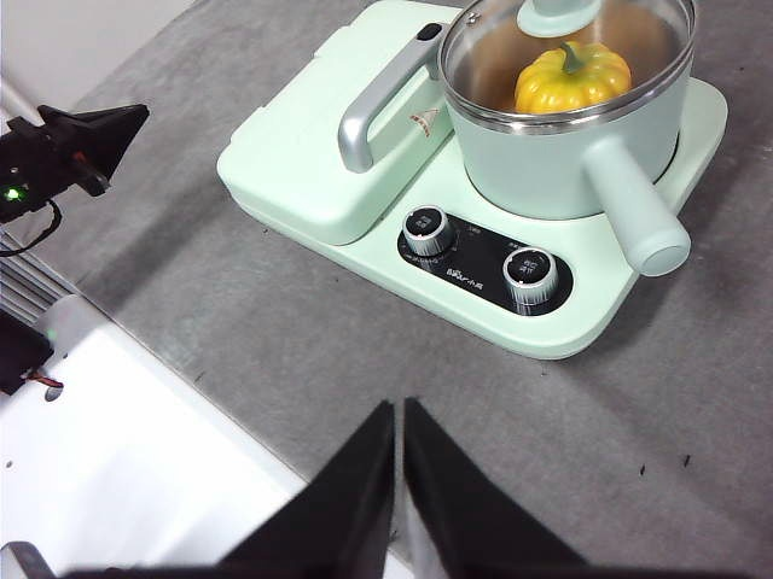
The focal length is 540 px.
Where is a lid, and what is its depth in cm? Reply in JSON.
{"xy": [634, 39], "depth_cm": 36.0}
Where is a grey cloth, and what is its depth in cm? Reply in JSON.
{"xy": [291, 343], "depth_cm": 45.8}
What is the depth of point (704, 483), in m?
0.317
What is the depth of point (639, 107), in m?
0.308
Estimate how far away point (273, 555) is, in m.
0.068
